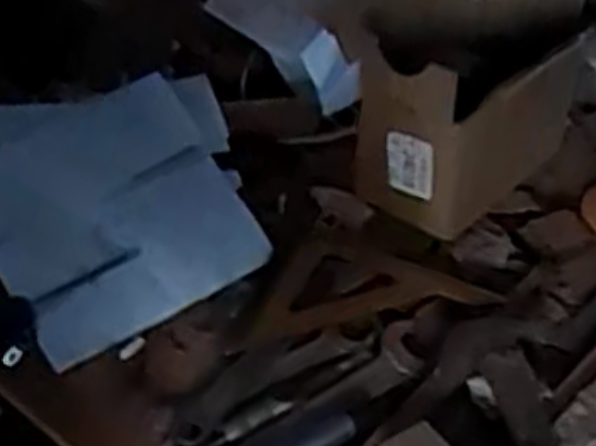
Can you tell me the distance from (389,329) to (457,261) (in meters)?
0.098

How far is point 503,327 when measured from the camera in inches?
34.01

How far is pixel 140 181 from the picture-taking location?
3.079 feet

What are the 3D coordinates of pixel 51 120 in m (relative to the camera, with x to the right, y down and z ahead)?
(-0.221, -0.093, 0.968)

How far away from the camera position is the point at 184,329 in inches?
33.60

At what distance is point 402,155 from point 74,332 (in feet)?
0.957

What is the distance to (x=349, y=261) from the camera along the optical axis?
0.894 m

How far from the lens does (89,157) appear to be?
0.953 meters

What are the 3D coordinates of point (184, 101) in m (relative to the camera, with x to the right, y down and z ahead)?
(-0.100, -0.108, 0.956)

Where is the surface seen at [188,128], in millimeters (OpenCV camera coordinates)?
(-97, -83, 952)

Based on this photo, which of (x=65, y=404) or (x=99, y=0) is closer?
(x=65, y=404)

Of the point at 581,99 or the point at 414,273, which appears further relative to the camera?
the point at 581,99

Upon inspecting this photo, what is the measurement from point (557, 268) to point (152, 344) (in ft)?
1.123

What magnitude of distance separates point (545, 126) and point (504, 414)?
340mm

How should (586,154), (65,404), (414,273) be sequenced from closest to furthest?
(65,404) → (414,273) → (586,154)

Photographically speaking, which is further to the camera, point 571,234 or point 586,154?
point 586,154

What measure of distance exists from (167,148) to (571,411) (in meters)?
0.402

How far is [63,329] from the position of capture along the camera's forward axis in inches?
32.87

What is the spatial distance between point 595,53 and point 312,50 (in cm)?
30.5

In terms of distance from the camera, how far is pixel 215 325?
86.1cm

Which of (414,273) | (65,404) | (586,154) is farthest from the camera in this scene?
(586,154)

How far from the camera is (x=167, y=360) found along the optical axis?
2.744 feet

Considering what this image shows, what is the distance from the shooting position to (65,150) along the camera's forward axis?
37.53 inches
